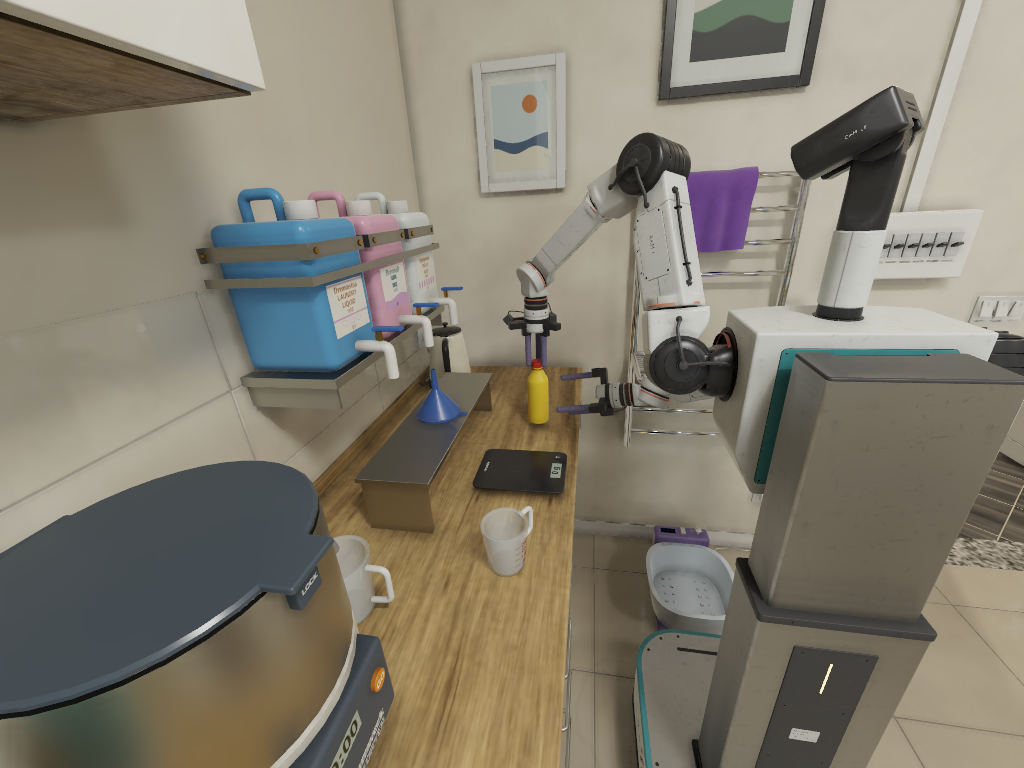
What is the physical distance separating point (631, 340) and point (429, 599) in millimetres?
1155

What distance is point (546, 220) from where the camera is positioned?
1499 millimetres

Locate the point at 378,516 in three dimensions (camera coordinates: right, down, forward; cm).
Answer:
(-28.3, 28.1, 87.4)

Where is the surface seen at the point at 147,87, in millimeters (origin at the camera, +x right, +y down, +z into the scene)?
(-334, -272, 378)

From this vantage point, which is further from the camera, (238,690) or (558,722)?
(558,722)

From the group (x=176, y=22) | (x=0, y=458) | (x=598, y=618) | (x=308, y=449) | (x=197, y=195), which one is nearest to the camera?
(x=176, y=22)

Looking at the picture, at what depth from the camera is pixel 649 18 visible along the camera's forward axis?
4.020 ft

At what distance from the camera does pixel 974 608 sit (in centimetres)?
157.5

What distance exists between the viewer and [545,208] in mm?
1484

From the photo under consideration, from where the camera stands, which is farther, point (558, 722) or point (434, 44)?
point (434, 44)

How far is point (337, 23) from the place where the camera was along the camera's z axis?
1.04 m

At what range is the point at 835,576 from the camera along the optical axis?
0.63 meters

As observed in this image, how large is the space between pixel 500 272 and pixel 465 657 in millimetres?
1296

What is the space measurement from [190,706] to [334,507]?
0.68 meters

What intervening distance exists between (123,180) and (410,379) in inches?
39.16

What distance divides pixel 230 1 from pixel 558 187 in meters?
1.18

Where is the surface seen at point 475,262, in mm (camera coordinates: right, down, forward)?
(-142, -473, 1606)

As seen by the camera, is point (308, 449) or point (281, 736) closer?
point (281, 736)

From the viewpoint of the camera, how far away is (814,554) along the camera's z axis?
24.47 inches

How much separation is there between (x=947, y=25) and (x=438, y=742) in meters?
2.01

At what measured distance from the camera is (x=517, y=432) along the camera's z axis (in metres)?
1.23

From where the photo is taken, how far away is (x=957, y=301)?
1375mm

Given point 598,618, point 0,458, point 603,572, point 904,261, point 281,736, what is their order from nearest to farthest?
1. point 281,736
2. point 0,458
3. point 904,261
4. point 598,618
5. point 603,572
